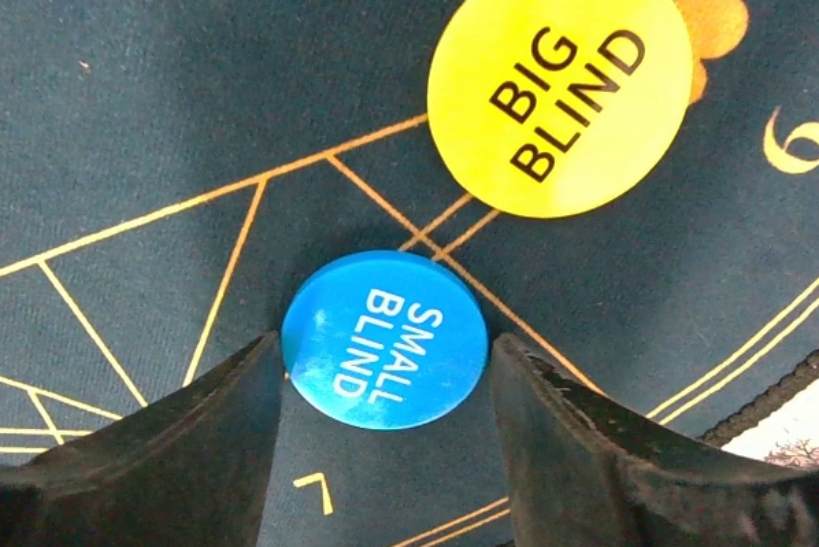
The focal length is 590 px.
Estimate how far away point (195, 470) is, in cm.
8.4
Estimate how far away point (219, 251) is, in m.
0.138
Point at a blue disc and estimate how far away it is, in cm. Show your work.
Position in the image: (384, 329)
Endpoints: (282, 339), (486, 339)
Span in pixels = 486 − 282 = 204 px
True span ≈ 4.9 cm
Distance = focal length × true span / span in pixels = 590 × 4.9 / 204 = 14.2 cm
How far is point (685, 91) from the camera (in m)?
0.114
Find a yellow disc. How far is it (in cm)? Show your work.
Position in the image: (562, 65)
Endpoints: (437, 145), (682, 22)
Span in pixels = √((682 − 437)² + (145 − 22)²) = 274 px
True span ≈ 5.0 cm
Distance = focal length × true span / span in pixels = 590 × 5.0 / 274 = 10.8 cm
